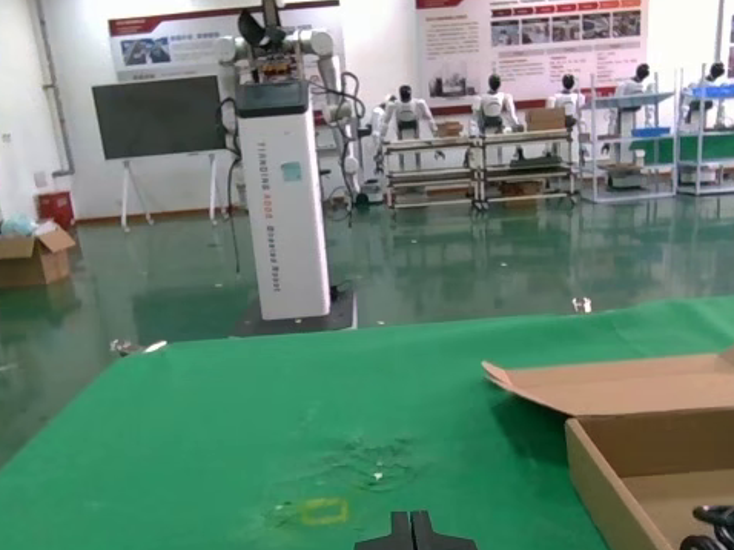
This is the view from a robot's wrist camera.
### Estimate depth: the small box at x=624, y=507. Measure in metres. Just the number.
0.37

